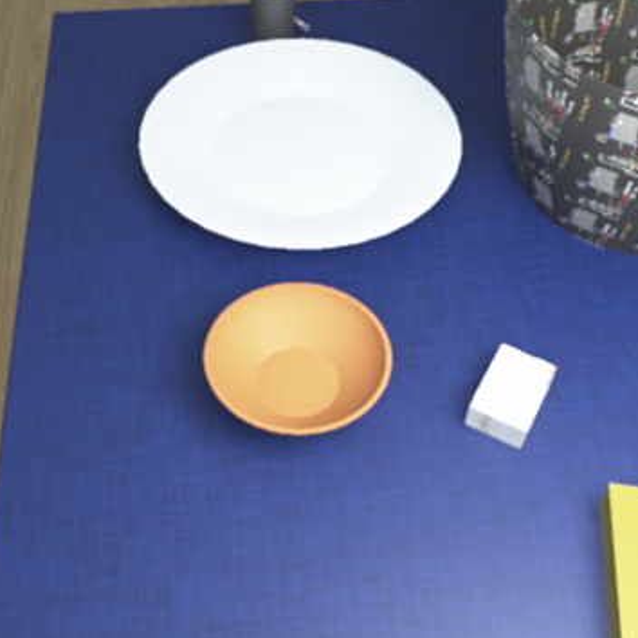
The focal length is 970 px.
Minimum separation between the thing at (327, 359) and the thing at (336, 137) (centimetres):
4cm
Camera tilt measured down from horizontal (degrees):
51°
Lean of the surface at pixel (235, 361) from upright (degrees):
49°
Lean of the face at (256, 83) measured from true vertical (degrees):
70°
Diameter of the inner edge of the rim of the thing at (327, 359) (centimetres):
11cm
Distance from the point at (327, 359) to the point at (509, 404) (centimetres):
12cm
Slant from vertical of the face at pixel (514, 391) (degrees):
90°
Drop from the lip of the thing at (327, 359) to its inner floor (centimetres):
3cm
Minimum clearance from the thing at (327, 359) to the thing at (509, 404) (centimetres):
5cm
